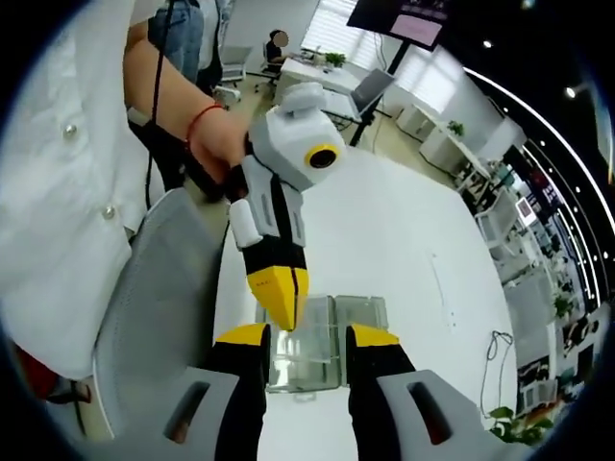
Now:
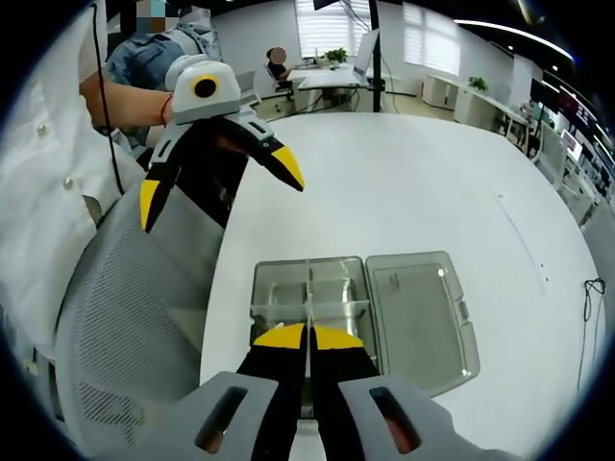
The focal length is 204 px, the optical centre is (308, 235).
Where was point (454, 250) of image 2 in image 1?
[388, 294]
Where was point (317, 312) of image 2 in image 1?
[300, 327]
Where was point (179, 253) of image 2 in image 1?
[190, 267]
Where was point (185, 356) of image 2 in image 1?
[194, 354]
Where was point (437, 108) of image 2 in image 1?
[407, 135]
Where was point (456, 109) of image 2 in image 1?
[426, 142]
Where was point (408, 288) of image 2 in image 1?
[356, 319]
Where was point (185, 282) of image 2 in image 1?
[192, 292]
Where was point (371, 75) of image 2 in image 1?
[365, 110]
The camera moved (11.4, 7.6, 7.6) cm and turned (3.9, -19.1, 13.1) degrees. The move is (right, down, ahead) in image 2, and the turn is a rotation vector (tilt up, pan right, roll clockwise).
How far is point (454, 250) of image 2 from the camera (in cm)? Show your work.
In image 1: (388, 294)
Lens distortion: too large to triangulate
Depth ≈ 24.6 cm
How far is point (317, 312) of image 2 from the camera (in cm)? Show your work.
In image 1: (300, 327)
Lens distortion: too large to triangulate
Depth ≈ 20.5 cm
